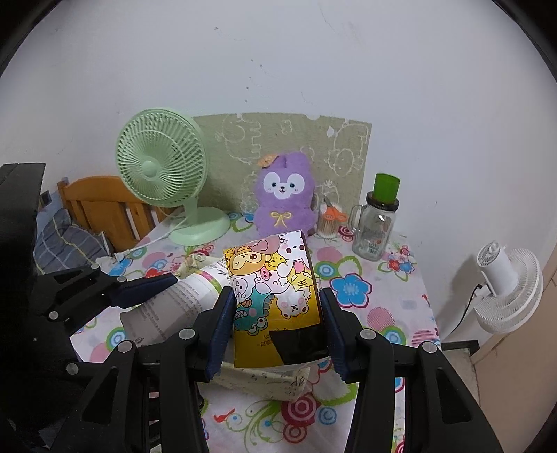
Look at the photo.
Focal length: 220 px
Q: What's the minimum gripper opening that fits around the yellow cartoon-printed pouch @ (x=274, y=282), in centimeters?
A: 4.1 cm
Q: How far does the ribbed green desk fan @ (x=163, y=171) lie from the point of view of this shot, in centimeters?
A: 34.6 cm
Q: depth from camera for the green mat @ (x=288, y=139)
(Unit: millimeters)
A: 487 mm
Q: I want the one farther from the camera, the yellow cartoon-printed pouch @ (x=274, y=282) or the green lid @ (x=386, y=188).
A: the green lid
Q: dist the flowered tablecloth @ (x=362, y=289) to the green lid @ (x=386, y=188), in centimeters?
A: 20.3 cm
